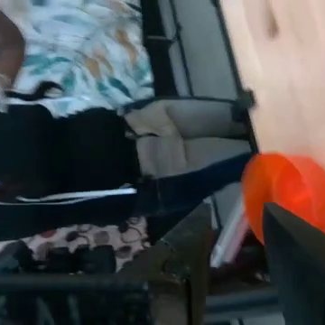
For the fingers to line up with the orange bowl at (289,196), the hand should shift 8.9 centimetres to the right.
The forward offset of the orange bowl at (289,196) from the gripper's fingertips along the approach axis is 22.4 centimetres.
